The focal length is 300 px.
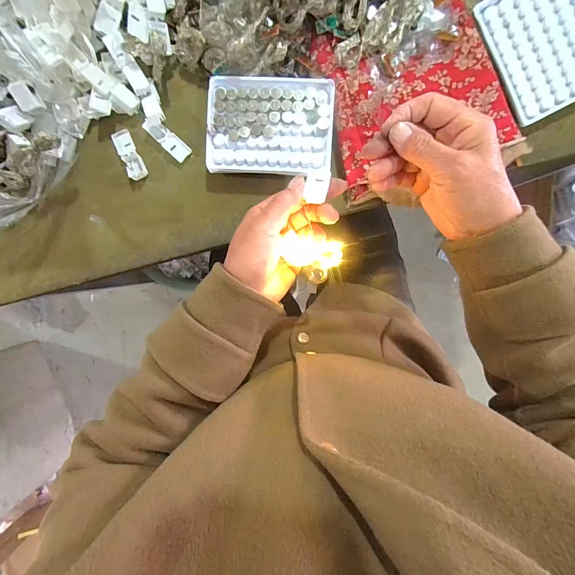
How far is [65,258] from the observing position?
1.145 ft

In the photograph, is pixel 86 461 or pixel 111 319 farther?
pixel 111 319

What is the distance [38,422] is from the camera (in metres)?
0.945

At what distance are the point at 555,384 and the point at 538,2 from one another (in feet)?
1.196

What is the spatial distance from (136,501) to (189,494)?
32mm

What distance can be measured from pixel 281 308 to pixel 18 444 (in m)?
1.049

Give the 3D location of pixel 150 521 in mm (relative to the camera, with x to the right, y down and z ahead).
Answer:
(-82, 140, 180)

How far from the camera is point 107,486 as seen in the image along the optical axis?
0.226m

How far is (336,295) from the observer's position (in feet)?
1.570

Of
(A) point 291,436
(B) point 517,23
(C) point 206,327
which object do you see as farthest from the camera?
(B) point 517,23

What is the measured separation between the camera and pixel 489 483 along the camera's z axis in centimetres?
17.1

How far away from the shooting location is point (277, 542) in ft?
0.492

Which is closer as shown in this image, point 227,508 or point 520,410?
point 227,508

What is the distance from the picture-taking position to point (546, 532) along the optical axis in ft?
0.492

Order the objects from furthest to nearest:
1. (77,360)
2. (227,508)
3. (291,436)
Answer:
(77,360)
(291,436)
(227,508)

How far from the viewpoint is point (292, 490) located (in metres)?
0.175

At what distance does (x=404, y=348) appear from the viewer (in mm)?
395

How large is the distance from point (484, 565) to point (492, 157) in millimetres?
239

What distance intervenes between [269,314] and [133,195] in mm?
213

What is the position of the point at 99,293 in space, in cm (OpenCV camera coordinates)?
(-66.2, 2.1, 105.4)

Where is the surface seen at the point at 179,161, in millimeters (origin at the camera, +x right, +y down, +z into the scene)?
(-120, -139, 330)

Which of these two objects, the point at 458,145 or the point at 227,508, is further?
the point at 458,145

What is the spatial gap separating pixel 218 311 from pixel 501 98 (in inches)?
13.59
